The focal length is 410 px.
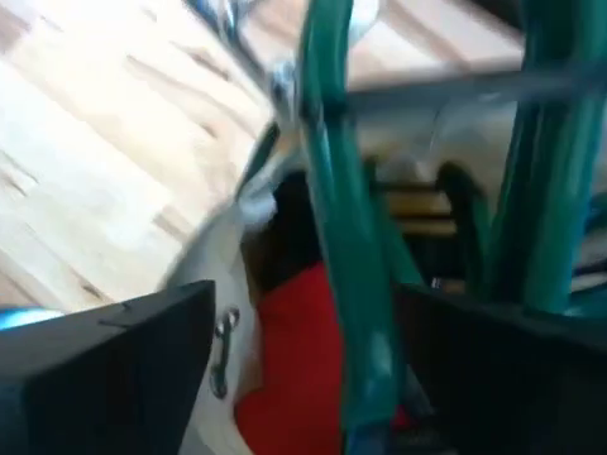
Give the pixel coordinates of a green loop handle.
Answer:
[331,190]

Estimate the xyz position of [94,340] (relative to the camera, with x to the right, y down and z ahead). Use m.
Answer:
(-0.029, 0.015, 0.054)

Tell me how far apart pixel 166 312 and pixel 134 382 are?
0.015 m

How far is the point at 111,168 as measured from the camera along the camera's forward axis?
0.795ft

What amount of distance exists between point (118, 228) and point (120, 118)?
0.071 m

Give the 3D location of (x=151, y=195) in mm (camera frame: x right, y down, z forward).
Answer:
(-92, -19, 241)

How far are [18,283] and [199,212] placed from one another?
11.1cm

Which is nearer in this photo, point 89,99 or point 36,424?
point 36,424

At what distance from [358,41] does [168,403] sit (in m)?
0.262

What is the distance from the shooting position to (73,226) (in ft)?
0.764

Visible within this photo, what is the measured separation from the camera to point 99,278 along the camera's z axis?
0.228m

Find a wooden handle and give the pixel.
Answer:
(420, 209)

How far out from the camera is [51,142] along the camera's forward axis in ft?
0.793

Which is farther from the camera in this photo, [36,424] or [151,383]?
[151,383]

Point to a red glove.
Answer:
[294,341]

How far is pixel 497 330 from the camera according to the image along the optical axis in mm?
71

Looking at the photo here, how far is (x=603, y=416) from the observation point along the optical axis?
5.4 centimetres

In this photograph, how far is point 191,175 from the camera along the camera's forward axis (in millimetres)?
247

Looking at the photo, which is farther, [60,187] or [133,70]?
[133,70]

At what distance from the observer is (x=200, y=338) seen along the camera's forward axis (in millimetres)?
97
